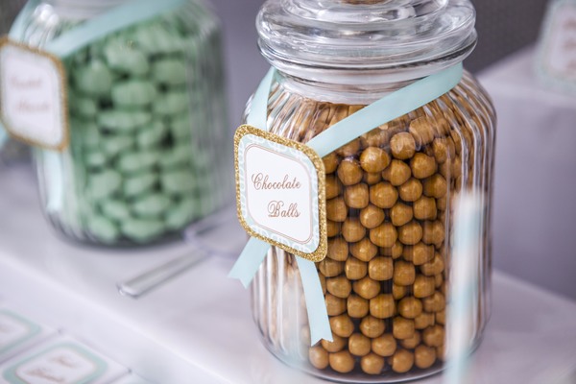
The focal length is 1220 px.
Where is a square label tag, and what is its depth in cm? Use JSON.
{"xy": [281, 192], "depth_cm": 56.6}
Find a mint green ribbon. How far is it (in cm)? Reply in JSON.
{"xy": [324, 148], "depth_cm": 55.0}
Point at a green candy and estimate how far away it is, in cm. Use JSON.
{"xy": [123, 120], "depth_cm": 68.7}
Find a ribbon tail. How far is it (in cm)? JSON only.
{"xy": [314, 302], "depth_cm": 57.3}
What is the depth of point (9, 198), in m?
0.821
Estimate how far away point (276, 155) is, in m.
0.561
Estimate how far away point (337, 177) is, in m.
0.556
